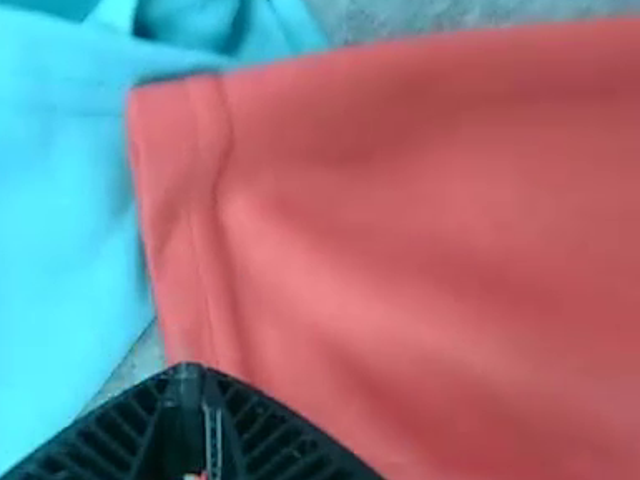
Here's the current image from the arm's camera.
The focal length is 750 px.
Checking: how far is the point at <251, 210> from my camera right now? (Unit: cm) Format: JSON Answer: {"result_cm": 15.6}
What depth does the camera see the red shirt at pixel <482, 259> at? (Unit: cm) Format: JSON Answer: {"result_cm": 16.6}
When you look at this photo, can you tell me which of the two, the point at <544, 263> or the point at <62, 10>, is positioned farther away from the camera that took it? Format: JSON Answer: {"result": "point at <544, 263>"}
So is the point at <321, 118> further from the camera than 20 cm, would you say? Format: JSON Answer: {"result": false}
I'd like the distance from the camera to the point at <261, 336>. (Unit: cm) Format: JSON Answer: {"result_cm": 16.6}
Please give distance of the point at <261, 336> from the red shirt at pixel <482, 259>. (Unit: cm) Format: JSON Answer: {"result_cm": 5.0}
